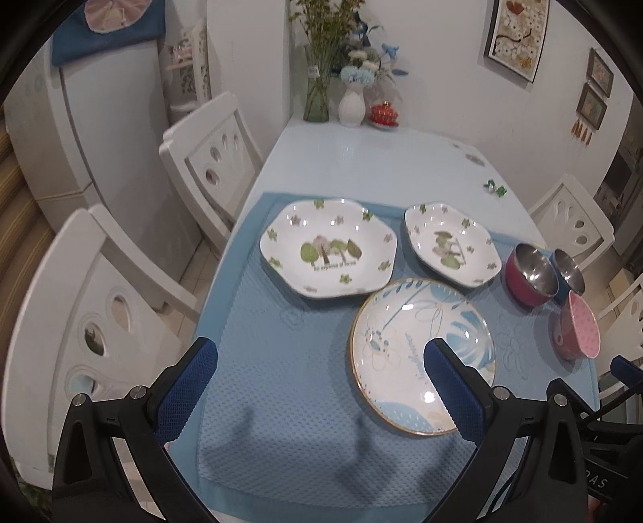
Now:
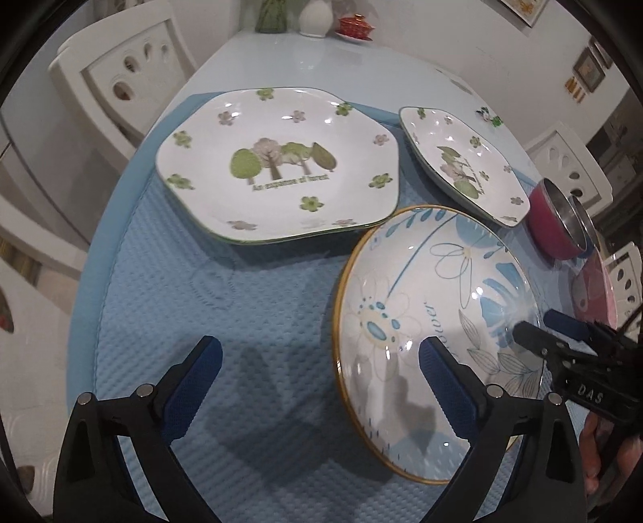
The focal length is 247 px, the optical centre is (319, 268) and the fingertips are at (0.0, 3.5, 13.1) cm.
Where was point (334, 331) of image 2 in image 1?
[349, 343]
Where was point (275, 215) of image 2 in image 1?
[326, 284]
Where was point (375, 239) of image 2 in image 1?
[375, 299]
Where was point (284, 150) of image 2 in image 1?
[331, 245]
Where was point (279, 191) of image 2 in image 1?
[328, 271]
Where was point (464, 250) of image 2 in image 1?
[437, 304]
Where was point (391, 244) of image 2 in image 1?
[386, 301]
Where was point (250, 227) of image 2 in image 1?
[314, 290]
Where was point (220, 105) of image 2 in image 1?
[291, 210]
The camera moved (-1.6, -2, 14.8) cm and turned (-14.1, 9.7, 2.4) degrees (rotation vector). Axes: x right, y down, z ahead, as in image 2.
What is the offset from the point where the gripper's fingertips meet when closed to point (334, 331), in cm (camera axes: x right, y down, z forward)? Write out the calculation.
In image 1: (349, 343)
Lens distortion: too large to triangulate
Estimated depth: about 11.8 cm
Right of the camera = (x - centre x) * depth / focal length = (334 - 319) * 11.8 / 247 = 0.7 cm
Down from the camera = (y - centre y) * depth / focal length = (331 - 268) * 11.8 / 247 = 3.0 cm
Offset = (right, down, depth) - fingertips = (0.7, 3.0, 11.8) - (0.0, 3.5, 13.1) = (0.7, -0.5, -1.3) cm
Between the fingers? yes
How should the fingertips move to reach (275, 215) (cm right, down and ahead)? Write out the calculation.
In image 1: (326, 284)
Lens distortion: small
With the camera's turn undone = (326, 284) rotated by (14.1, -9.7, -2.4) degrees = (283, 223)
Shift in x = 283 - 275 = 8 px, too small to triangulate
Estimated depth: about 16.2 cm
Right of the camera: about -3.0 cm
Down from the camera: about -3.6 cm
Offset = (right, down, depth) - fingertips = (-3.0, -3.6, 16.2) - (0.0, 3.5, 13.1) = (-3.0, -7.1, 3.1) cm
Between the fingers? no
